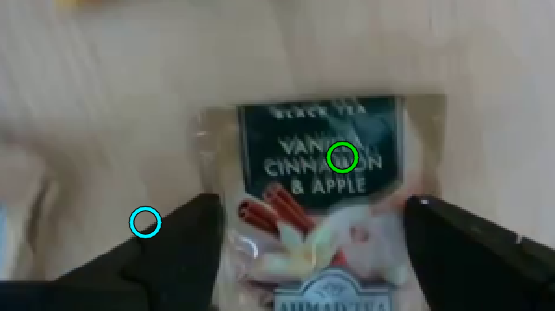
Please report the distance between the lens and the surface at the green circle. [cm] 9
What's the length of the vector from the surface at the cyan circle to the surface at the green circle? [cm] 5
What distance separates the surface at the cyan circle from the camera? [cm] 10
